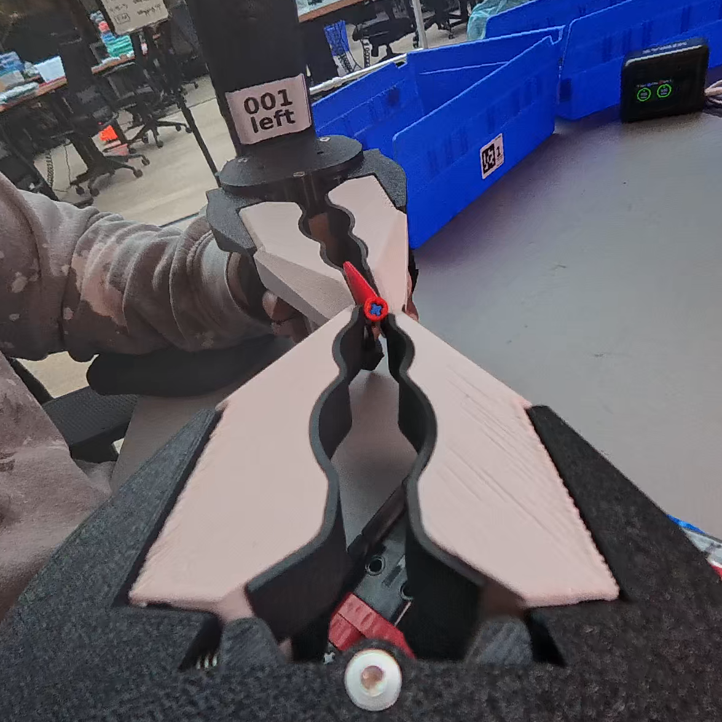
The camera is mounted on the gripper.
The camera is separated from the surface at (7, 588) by 0.24m.
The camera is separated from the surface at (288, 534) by 0.07m.
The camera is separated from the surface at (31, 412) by 0.33m.
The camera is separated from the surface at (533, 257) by 0.38m.
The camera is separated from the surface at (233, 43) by 0.22m.
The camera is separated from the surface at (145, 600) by 0.06m.
